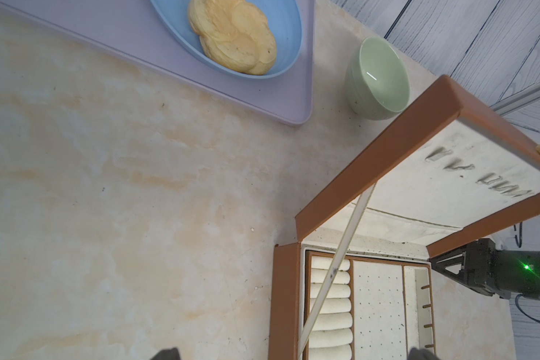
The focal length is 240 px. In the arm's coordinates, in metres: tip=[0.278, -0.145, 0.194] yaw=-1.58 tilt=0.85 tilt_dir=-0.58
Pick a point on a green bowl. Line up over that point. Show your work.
Green bowl: pixel (376, 73)
Spot straight below the gripper: (193, 304)
Offset right in the picture: about 0.259 m
Offset up in the picture: about 0.329 m
Picture right, in the arm's axes = (cos(yaw), sin(yaw)) = (cos(-1.58), sin(-1.58)) = (-0.009, -1.000)
Picture up, in the arm's axes = (-sin(yaw), cos(yaw)) = (1.000, -0.009)
Move = offset right * picture right + offset up * picture up = 0.259 * (-0.009, -1.000) + 0.329 * (1.000, -0.009) = (0.327, -0.262) m
Target = tip + move = (0.278, -0.145) + (0.327, -0.262) = (0.605, -0.407) m
Length of the move = sqrt(0.327^2 + (-0.262)^2) = 0.419 m
Lined up before the move (within 0.02 m)? 0.419 >= 0.02, so no
